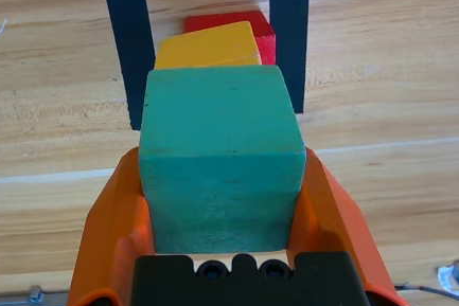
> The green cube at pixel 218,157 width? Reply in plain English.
Edge to edge, the green cube at pixel 218,157 spans 4.0 cm.
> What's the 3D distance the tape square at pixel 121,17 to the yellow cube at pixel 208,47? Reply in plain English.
A string stretched from the tape square at pixel 121,17 to the yellow cube at pixel 208,47 would measure 7.1 cm.
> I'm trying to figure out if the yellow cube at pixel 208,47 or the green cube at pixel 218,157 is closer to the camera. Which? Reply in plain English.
Checking the yellow cube at pixel 208,47 against the green cube at pixel 218,157, the one with less depth is the green cube.
